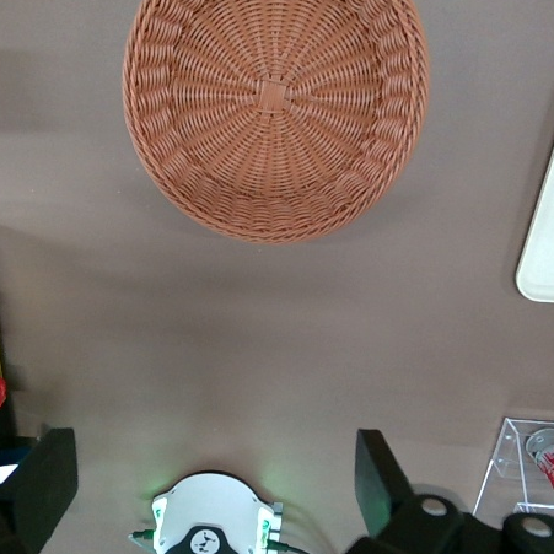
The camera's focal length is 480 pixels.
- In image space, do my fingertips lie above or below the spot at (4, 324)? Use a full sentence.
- In the shot, the fingertips are below the spot at (4, 324).
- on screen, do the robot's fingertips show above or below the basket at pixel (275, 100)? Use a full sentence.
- In the image, the robot's fingertips are below the basket at pixel (275, 100).
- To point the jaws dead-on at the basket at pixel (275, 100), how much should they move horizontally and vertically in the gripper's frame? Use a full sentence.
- To center the basket at pixel (275, 100) on the tool axis, the gripper moves 3.6 cm to the right and 18.6 cm up.
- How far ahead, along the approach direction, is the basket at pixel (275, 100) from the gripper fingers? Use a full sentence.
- Projected onto the approach axis, the distance from the fingertips to the basket at pixel (275, 100) comes to 36.7 cm.
